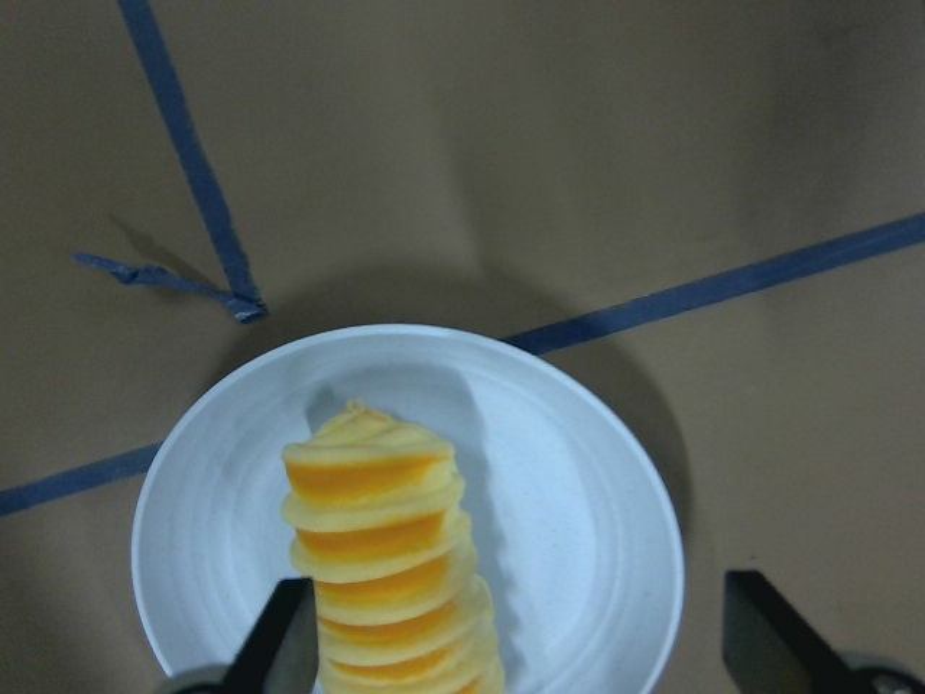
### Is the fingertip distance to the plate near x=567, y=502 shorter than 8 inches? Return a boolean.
True

